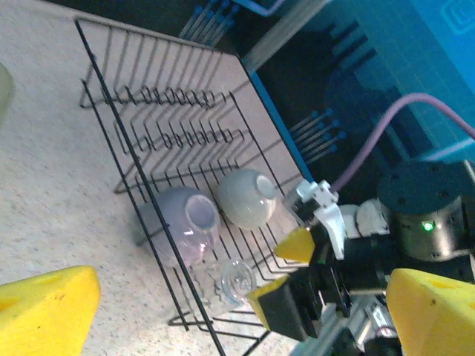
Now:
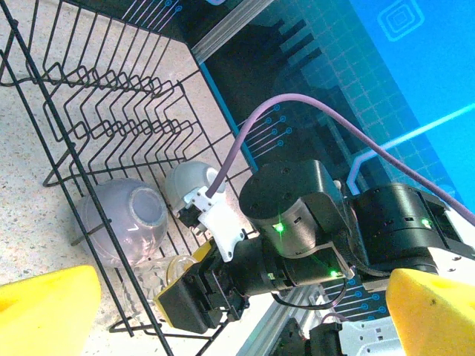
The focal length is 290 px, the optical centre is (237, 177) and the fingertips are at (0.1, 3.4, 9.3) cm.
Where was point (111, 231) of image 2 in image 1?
[169, 234]
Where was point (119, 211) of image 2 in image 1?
[177, 216]
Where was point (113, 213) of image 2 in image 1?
[172, 218]
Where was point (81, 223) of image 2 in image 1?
[144, 226]
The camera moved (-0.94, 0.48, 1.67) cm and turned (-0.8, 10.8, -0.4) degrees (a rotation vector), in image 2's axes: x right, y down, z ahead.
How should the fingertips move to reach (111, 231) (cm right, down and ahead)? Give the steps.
In image 1: (169, 234)
Lens distortion: small
Without the rotation = (169, 234) rotated by (0.8, -10.8, 0.4) degrees = (108, 233)
Shift in x = 108 - 111 = -3 px, too small to triangulate
Estimated depth ≈ 27.0 cm
Right of the camera = (x - centre x) * depth / focal length = (111 - 237) * 27.0 / 290 = -11.7 cm
Down from the camera = (y - centre y) * depth / focal length = (231 - 177) * 27.0 / 290 = 5.0 cm
Offset = (right, down, depth) - fingertips = (-11.7, 5.0, 27.0) - (0.1, 3.4, 9.3) = (-11.8, 1.6, 17.7) cm
Is that point where the fingertips would close? no
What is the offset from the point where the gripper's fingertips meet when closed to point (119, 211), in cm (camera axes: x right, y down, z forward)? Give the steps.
In image 1: (177, 216)
Lens distortion: small
Without the rotation = (177, 216) rotated by (0.8, -10.8, 0.4) degrees = (117, 213)
Shift in x = 117 - 119 = -2 px, too small to triangulate
Estimated depth ≈ 32.3 cm
Right of the camera = (x - centre x) * depth / focal length = (119 - 237) * 32.3 / 290 = -13.1 cm
Down from the camera = (y - centre y) * depth / focal length = (211 - 177) * 32.3 / 290 = 3.8 cm
Offset = (right, down, depth) - fingertips = (-13.1, 3.8, 32.3) - (0.1, 3.4, 9.3) = (-13.2, 0.4, 23.0) cm
Is that point where the fingertips would close? no
